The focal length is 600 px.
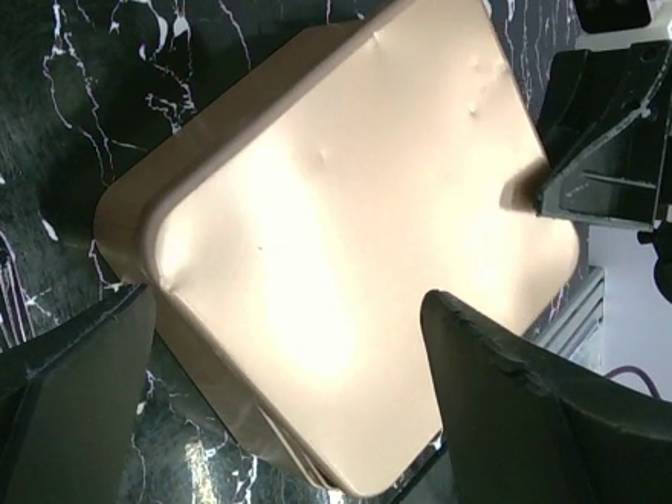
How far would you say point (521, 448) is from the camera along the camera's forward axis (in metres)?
0.090

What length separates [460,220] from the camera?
27.7 cm

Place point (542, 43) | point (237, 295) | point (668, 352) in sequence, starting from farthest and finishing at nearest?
point (668, 352) > point (542, 43) > point (237, 295)

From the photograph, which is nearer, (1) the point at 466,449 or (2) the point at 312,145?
(1) the point at 466,449

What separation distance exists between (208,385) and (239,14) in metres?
0.179

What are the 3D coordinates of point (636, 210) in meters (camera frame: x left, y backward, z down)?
(-0.159, -0.325, -0.023)

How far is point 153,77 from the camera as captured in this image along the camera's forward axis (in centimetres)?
25.3

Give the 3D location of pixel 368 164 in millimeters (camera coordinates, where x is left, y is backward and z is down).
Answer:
(-13, -241, -36)

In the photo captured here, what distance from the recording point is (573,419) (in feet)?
0.248

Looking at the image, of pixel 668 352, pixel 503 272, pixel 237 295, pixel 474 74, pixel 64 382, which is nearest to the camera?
pixel 64 382

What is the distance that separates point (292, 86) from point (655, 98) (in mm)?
211

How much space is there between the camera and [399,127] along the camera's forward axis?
9.69 inches

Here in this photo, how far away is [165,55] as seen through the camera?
0.842ft

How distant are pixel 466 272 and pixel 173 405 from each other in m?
0.155

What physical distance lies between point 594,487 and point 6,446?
0.070 m

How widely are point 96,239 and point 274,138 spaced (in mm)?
90

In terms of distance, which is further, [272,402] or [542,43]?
[542,43]

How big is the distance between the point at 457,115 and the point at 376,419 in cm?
13.9

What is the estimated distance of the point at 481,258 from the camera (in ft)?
0.953

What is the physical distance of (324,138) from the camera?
0.227 m

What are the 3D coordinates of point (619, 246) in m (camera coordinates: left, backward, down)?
(-0.370, -0.803, -0.008)

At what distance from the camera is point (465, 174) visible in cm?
27.3

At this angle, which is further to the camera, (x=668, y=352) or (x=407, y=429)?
(x=668, y=352)
